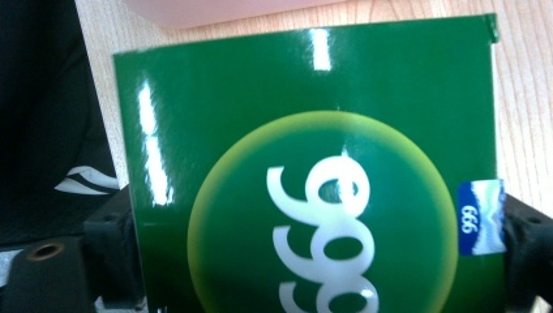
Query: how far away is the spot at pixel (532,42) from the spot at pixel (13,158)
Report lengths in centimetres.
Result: My estimate is 33.0 centimetres.
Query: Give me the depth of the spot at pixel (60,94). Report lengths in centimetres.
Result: 19.2 centimetres or so.
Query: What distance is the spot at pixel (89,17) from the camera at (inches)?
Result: It's roughly 5.2 inches from the lens.
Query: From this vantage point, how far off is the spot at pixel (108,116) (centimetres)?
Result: It's 13.4 centimetres away.
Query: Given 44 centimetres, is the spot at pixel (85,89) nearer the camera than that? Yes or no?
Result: Yes
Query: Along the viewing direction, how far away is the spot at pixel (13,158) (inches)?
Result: 8.2 inches or so.
